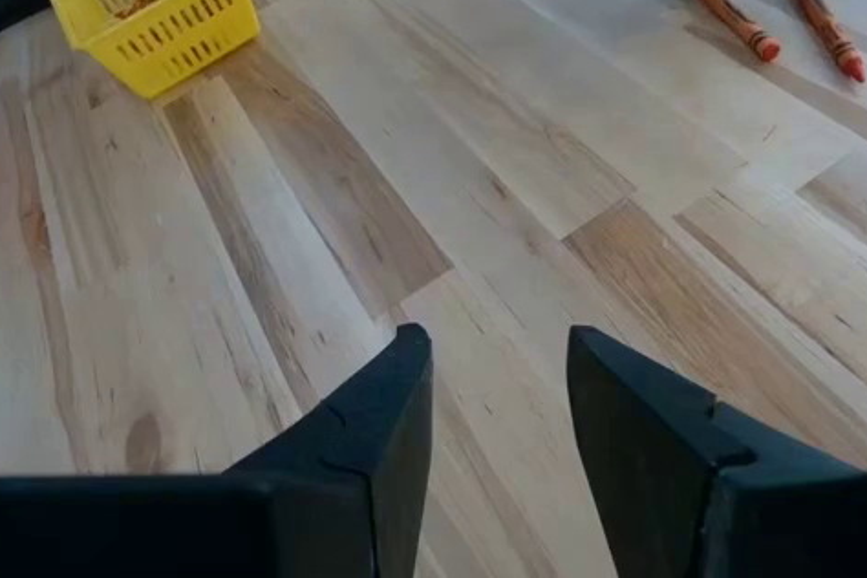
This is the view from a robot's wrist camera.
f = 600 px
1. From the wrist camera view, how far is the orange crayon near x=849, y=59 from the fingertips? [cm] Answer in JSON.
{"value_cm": 26.5}
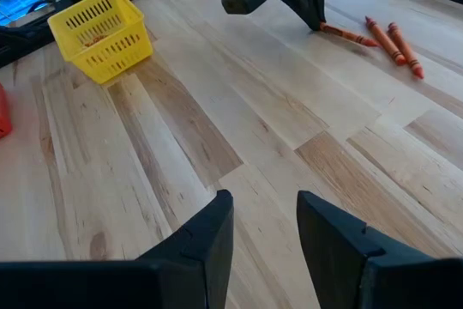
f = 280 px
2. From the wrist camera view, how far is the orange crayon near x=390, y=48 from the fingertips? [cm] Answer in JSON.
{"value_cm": 28.3}
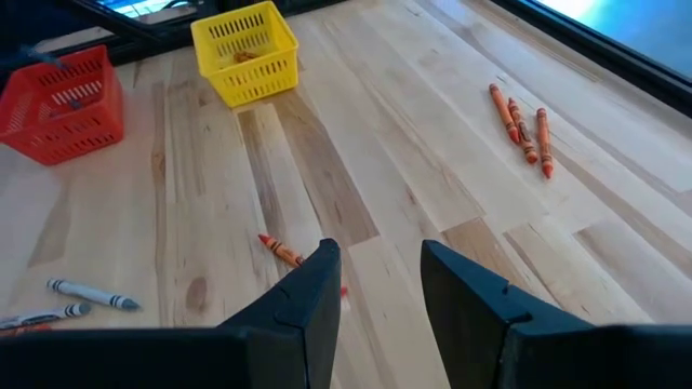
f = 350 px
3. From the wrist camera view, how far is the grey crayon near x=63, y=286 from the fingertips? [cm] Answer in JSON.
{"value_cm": 31.3}
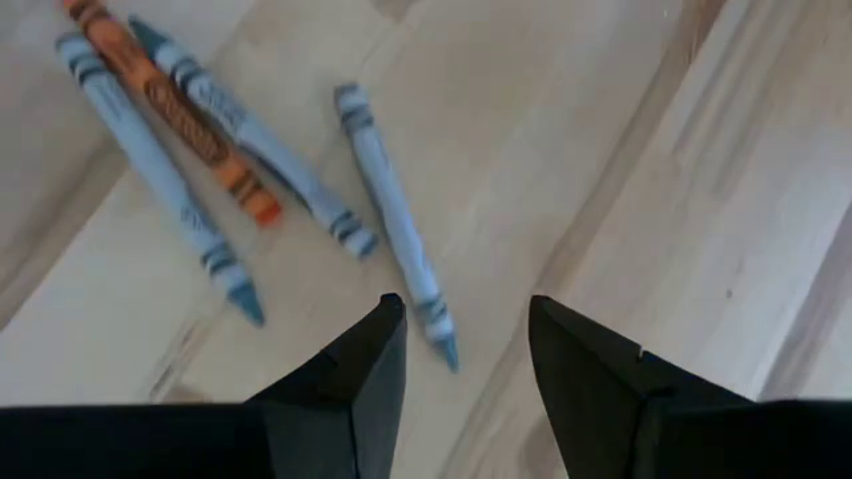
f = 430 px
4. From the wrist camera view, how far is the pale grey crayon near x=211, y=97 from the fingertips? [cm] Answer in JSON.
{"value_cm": 9.4}
